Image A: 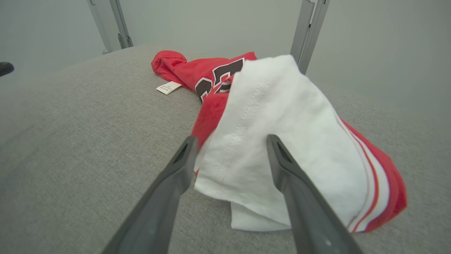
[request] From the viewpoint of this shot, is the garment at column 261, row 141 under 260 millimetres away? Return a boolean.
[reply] True
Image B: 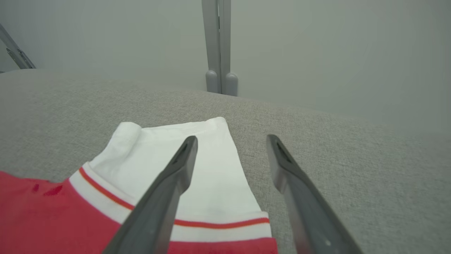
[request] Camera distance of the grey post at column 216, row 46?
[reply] Roughly 493 millimetres.
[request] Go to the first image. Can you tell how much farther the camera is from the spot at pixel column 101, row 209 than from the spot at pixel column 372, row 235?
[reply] Roughly 22 millimetres.
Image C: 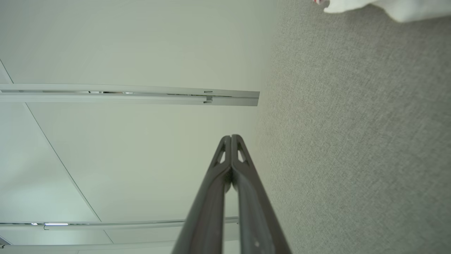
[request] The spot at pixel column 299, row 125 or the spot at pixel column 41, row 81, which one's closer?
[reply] The spot at pixel column 299, row 125.
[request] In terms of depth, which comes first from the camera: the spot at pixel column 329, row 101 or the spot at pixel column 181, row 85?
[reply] The spot at pixel column 329, row 101.
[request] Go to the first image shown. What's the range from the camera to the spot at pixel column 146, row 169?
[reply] Roughly 175 millimetres.
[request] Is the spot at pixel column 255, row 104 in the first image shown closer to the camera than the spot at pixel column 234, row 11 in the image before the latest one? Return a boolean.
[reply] True
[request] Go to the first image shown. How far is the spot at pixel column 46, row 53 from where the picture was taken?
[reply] Roughly 619 millimetres.
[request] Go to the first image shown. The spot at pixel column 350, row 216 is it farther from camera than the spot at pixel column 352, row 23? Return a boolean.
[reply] False
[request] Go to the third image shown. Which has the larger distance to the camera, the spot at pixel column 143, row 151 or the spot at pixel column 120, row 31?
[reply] The spot at pixel column 143, row 151.
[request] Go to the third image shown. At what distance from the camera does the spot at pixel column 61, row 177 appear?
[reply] Roughly 788 millimetres.
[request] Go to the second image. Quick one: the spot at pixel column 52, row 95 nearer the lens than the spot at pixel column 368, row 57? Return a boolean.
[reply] True
